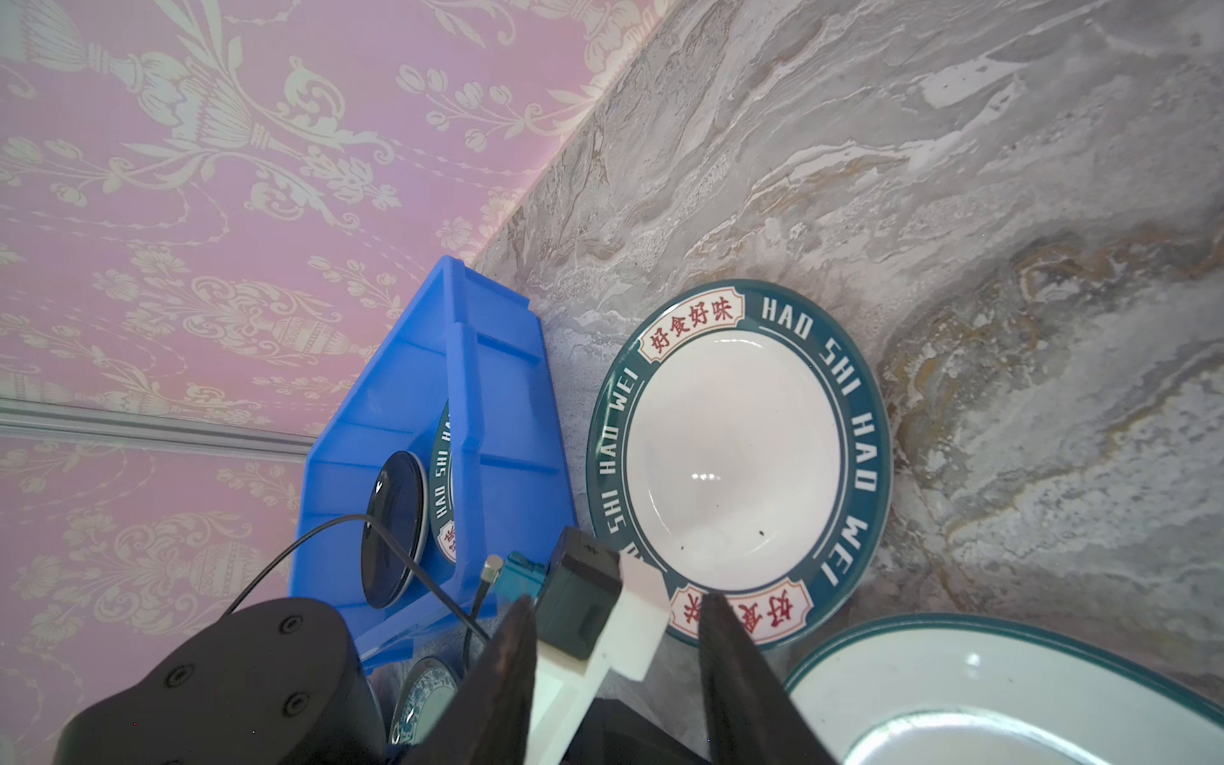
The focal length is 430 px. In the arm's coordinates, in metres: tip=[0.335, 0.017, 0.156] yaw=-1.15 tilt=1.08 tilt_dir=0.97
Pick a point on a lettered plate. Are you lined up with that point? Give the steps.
Lettered plate: pixel (735, 464)
Where the gripper would land if it went straight down: (826, 588)
Offset right in the picture: about -0.042 m
Offset up in the picture: about 0.056 m
Picture right, in the arm's axes = (cos(yaw), sin(yaw)) = (cos(-1.15), sin(-1.15)) = (0.408, -0.913)
Picture up, in the arm's axes = (-sin(yaw), cos(yaw)) = (0.913, 0.408)
Move = offset right * picture right + offset up * picture up = -0.042 * (0.408, -0.913) + 0.056 * (0.913, 0.408) = (0.034, 0.061) m
New position = tip + move = (0.335, 0.017) + (0.034, 0.061) = (0.369, 0.078) m
Distance to move = sqrt(0.034^2 + 0.061^2) = 0.070 m
Lined up (within 0.02 m)? 0.070 >= 0.02, so no
